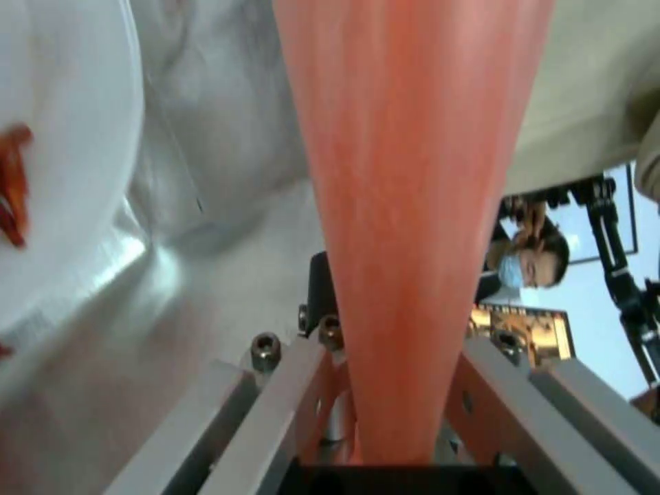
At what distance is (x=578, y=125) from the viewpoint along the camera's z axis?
22.67 inches

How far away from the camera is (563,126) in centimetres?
58.4
